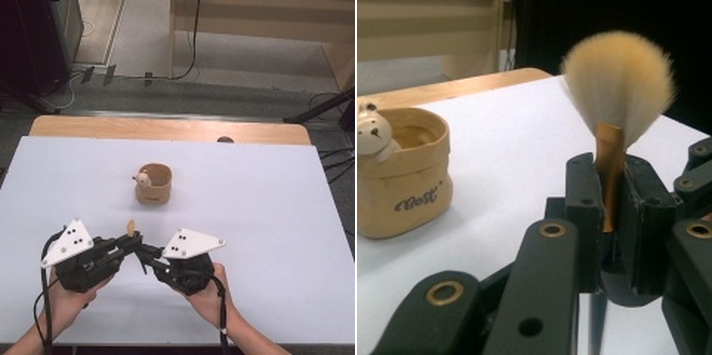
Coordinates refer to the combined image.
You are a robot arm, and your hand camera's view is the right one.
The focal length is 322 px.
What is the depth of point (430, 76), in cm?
219.3
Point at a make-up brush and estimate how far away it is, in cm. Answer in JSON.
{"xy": [618, 81], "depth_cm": 9.1}
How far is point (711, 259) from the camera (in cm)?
6.3
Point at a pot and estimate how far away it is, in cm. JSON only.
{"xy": [394, 180], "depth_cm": 22.3}
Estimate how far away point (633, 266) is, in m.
0.08
